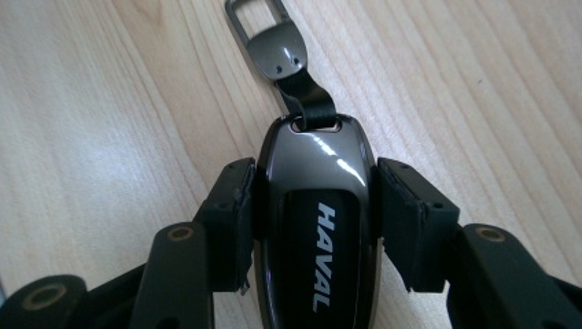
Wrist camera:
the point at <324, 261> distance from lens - 0.08 m
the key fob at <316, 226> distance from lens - 0.08 m
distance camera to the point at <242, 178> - 0.08 m
